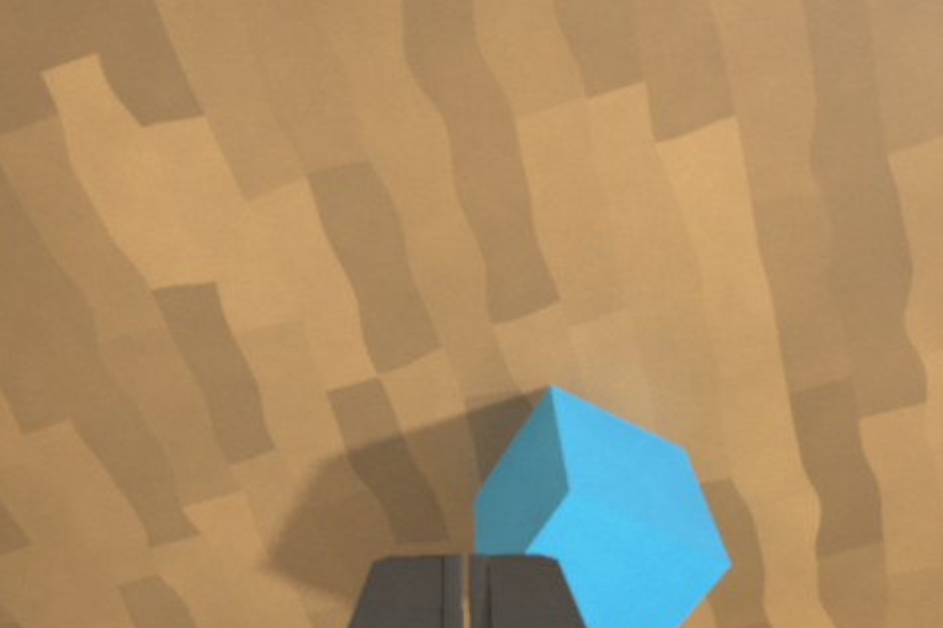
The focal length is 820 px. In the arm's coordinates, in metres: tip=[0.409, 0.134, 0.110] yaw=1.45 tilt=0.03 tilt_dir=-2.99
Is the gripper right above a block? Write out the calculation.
Block: pixel (605, 523)
Spot straight below the gripper: (464, 178)
Error right in the image ~ 0.033 m
Error up in the image ~ -0.073 m
Image right, in the arm's axes = (cos(yaw), sin(yaw)) = (cos(1.45), sin(1.45)) = (0.121, 0.993)
Image up, in the arm's axes = (-sin(yaw), cos(yaw)) = (-0.993, 0.121)
Move = error right * image right + error up * image up = 0.033 * (0.121, 0.993) + (-0.073) * (-0.993, 0.121) = (0.076, 0.024) m
Target = tip + move = (0.409, 0.134) + (0.076, 0.024) = (0.485, 0.158) m
Length of the move = sqrt(0.076**2 + 0.024**2) = 0.080 m
Lined up (within 0.02 m)? 0.080 >= 0.02, so no
